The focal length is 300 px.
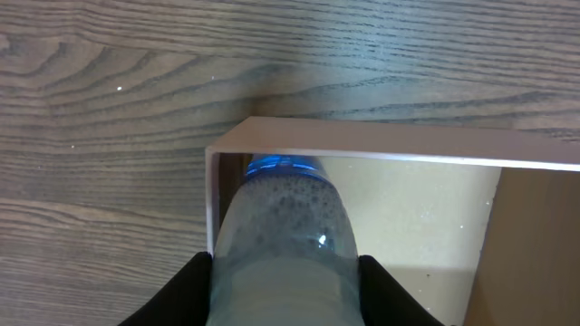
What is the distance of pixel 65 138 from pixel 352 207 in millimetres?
221

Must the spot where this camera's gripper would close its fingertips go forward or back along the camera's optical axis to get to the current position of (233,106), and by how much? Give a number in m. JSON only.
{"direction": "forward", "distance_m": 0.112}

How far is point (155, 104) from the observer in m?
0.209

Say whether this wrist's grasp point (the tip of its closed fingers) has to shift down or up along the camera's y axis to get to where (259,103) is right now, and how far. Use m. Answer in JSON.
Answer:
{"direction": "up", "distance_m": 0.076}

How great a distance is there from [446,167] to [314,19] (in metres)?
0.139

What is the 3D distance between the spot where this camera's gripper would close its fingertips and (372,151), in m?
0.050

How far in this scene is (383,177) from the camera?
0.710 feet

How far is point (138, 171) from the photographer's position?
22.3 centimetres

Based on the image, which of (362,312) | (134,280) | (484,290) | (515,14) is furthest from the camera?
(134,280)

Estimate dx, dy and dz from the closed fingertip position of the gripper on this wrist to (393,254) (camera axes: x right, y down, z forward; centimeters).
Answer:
(8.2, 3.8, 13.7)

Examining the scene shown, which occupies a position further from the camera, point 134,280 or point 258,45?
point 134,280

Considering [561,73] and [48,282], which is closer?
[561,73]

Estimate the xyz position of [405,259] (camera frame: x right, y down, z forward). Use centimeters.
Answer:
(9.1, 7.6, 23.4)

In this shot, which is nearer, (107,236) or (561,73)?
(561,73)

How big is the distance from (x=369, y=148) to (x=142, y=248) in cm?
21.2

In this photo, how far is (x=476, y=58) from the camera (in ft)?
0.633

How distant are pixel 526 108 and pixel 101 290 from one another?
14.23 inches

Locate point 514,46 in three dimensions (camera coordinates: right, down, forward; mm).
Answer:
(146, -77, 190)

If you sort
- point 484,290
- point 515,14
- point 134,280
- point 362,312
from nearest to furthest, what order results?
point 362,312 → point 515,14 → point 484,290 → point 134,280

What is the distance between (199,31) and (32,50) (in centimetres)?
11.9

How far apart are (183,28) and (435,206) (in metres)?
0.220

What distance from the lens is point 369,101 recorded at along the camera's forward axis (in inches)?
7.99

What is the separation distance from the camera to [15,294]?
0.258 meters

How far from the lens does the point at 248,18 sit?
0.629ft

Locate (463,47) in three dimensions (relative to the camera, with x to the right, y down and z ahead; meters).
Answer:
(0.113, -0.077, 0.191)

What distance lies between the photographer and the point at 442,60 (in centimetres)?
19.4

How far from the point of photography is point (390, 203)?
0.727 feet
